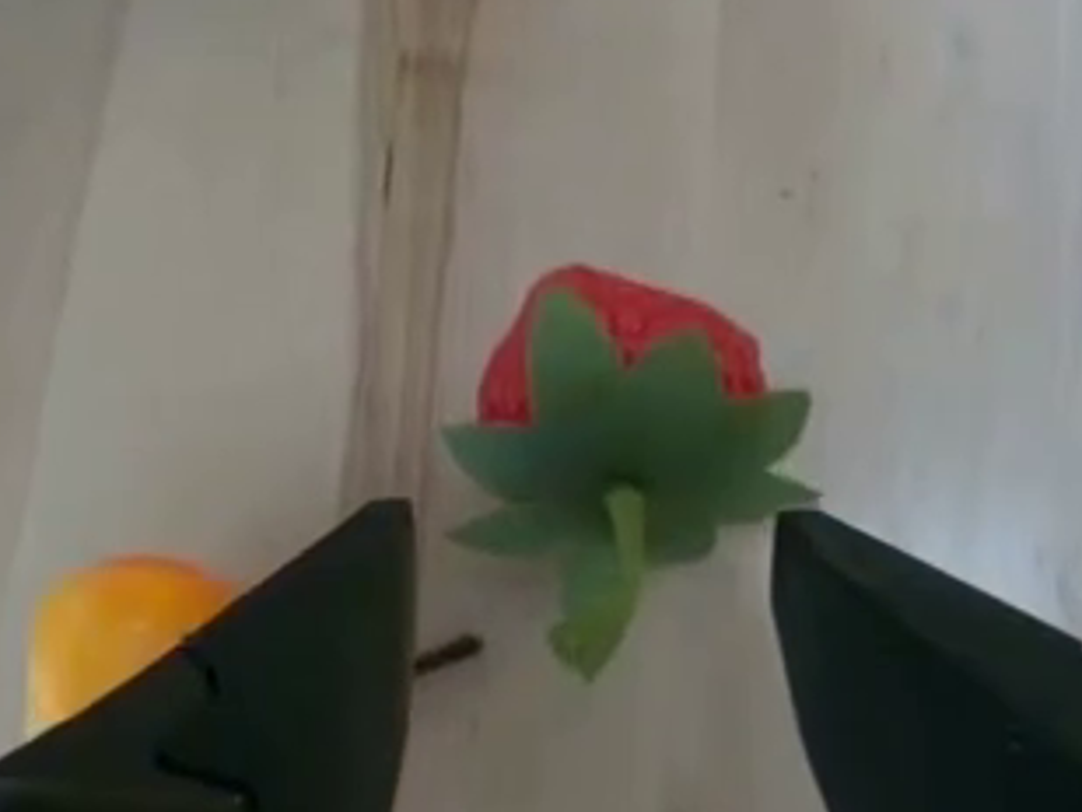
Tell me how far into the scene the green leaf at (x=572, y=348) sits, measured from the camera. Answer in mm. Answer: 108 millimetres
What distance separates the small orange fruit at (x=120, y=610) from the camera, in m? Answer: 0.126 metres
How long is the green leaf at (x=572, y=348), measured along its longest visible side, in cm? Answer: 1.1 centimetres
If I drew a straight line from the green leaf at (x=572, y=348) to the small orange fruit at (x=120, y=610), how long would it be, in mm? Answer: 60 millimetres
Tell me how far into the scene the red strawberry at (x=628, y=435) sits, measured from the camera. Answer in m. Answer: 0.113 metres
